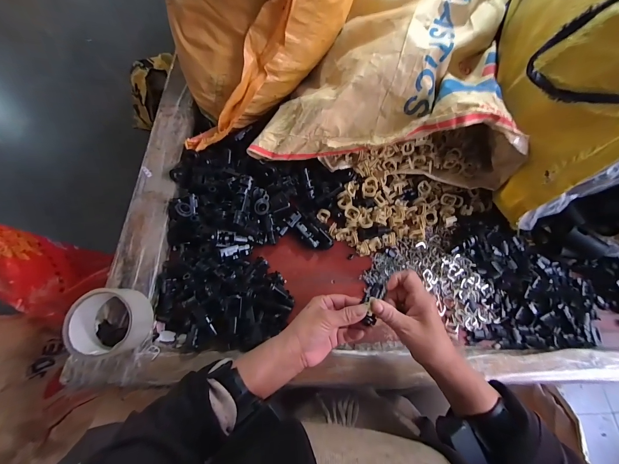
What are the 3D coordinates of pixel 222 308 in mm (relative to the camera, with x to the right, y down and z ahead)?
(-127, 113, 408)

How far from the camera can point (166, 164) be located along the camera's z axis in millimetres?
501

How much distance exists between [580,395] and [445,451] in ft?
4.080

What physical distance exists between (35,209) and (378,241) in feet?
5.248

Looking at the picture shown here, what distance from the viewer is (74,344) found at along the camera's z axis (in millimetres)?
359

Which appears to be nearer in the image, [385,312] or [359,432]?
[359,432]

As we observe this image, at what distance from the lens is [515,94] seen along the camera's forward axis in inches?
15.93

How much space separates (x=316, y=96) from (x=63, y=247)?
0.743 meters

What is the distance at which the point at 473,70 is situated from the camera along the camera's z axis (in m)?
0.508

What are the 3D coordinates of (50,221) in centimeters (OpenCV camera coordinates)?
(-125.3, -5.1, 134.5)

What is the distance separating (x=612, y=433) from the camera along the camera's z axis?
1002mm

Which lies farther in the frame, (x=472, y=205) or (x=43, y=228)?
(x=43, y=228)

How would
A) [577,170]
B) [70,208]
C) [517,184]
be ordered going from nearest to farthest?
[577,170], [517,184], [70,208]

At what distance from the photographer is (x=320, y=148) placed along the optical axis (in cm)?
45.6

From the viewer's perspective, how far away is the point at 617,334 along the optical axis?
45.3 cm

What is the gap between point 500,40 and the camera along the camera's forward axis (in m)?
0.491

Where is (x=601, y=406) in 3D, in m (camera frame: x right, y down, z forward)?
(1.076, 0.645, 1.024)

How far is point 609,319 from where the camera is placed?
46.1 centimetres

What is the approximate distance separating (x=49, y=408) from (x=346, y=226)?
0.781m

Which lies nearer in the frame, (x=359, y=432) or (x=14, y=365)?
(x=359, y=432)

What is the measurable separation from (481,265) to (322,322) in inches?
12.16

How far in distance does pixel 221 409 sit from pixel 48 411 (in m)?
0.641

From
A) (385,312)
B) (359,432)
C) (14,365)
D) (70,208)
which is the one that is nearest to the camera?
(359,432)
